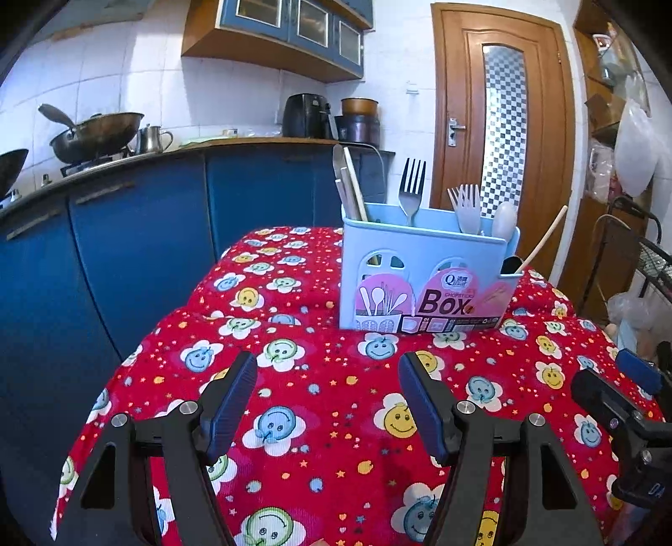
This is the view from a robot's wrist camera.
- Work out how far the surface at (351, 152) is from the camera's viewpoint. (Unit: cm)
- 112.0 centimeters
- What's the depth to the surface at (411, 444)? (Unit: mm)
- 140 millimeters
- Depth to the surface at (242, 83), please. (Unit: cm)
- 98.1 centimeters
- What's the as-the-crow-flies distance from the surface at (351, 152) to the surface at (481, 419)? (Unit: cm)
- 126.2 centimeters
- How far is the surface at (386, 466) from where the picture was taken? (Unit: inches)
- 5.0 inches
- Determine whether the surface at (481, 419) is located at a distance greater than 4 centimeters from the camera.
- Yes
